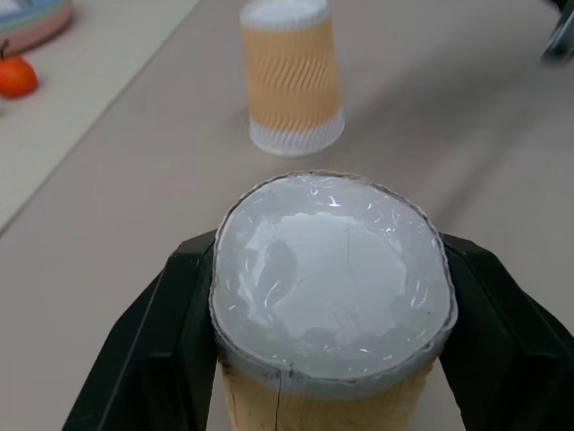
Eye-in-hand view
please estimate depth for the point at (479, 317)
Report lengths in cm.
6.8 cm.
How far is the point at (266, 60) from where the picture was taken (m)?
0.238 m.
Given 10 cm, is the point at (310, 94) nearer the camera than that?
No.
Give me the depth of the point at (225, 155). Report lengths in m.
0.276 m.
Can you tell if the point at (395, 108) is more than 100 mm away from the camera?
Yes.
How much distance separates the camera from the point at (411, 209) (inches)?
3.3 in.
